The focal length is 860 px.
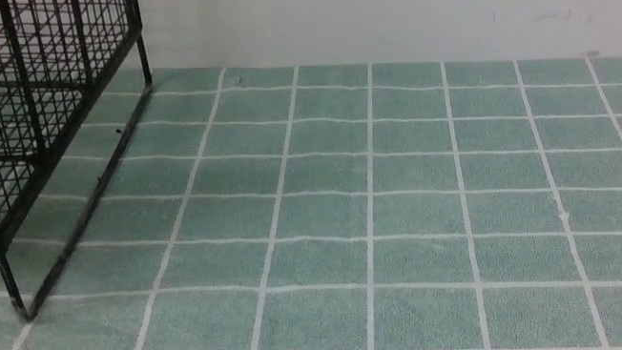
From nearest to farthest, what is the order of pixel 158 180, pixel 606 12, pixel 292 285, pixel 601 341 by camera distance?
pixel 601 341 < pixel 292 285 < pixel 158 180 < pixel 606 12

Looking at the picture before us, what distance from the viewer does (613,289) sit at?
1.227ft

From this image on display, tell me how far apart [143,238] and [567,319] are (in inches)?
8.08

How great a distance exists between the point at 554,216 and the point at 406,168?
87 mm

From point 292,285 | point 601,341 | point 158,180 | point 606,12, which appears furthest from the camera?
point 606,12

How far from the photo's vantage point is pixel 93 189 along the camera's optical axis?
1.540 ft

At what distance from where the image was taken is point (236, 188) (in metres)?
0.463

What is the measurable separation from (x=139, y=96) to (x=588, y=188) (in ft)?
0.926

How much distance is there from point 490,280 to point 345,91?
0.205 m

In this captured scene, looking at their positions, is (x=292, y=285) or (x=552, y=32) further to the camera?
(x=552, y=32)

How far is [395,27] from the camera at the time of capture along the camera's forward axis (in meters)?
0.573

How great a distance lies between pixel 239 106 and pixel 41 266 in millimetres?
175

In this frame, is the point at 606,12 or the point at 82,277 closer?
the point at 82,277

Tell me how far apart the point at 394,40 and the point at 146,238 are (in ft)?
0.767

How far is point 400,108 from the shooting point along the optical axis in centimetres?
52.9

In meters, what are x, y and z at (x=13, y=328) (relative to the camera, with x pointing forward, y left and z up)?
(0.379, 0.126, -0.066)

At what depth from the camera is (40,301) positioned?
39.2 centimetres

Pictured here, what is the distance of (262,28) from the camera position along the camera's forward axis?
577mm

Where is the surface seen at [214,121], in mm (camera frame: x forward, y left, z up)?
(528, 58, 32)

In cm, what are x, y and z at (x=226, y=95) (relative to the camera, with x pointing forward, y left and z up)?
(55.7, 5.3, 5.0)

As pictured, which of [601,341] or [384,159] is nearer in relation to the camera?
[601,341]

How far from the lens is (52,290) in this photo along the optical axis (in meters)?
0.400

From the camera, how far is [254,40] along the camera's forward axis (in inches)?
22.94
